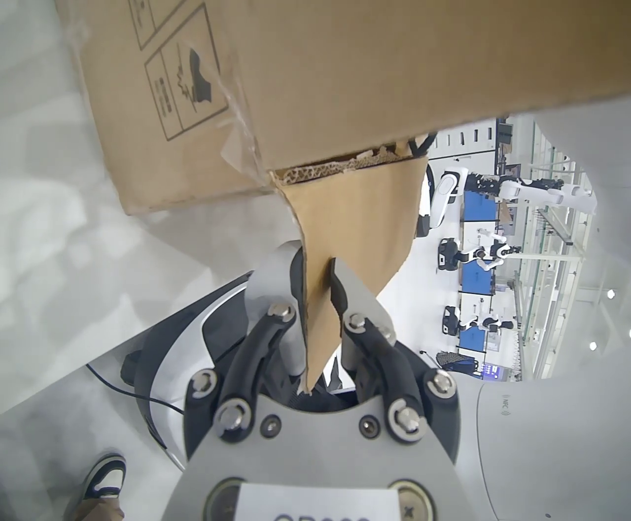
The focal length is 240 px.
The photo places the spot at (505, 226) at a depth of 616 centimetres.
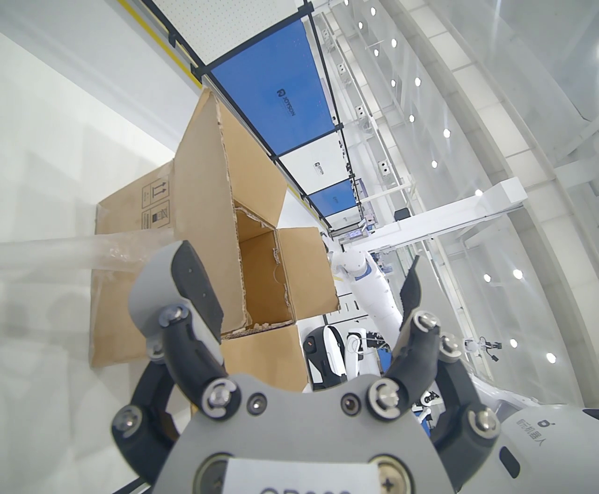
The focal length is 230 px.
The photo places the spot at (275, 53) at a depth of 201 centimetres.
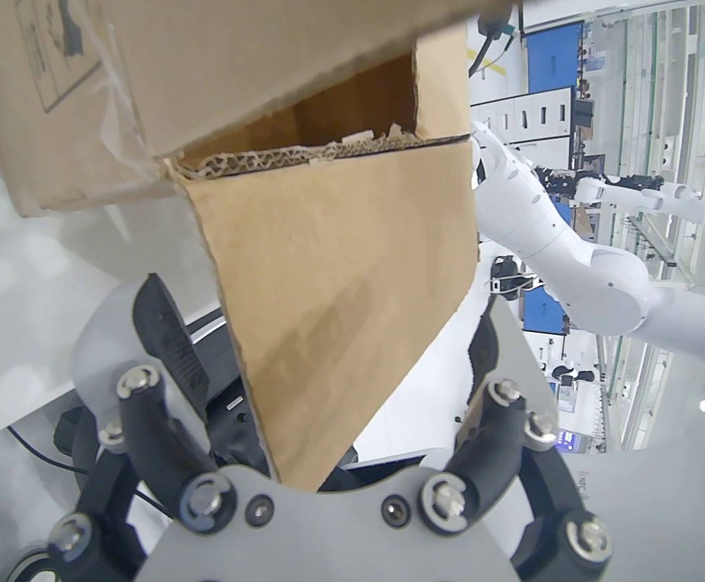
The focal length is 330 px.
The photo places the spot at (91, 536) at a depth of 6 centimetres.
